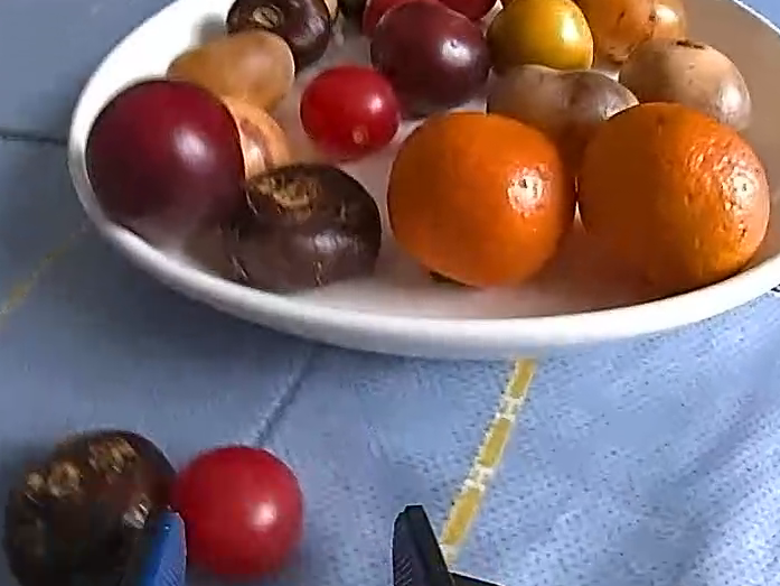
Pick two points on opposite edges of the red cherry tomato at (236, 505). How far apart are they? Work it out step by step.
Actual span ≈ 2.7 cm
Edge pixels: (236, 446), (236, 578)
Apparent span = 578 - 446 = 132 px
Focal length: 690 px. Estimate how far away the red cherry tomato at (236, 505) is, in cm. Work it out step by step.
Depth = focal length * actual span / apparent span = 690 * 2.7 / 132 = 14.1 cm
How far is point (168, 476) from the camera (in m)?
0.147
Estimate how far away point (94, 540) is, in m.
0.134
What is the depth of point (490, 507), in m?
0.142
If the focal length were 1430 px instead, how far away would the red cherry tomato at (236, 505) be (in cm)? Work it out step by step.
Depth = focal length * actual span / apparent span = 1430 * 2.7 / 132 = 29.3 cm
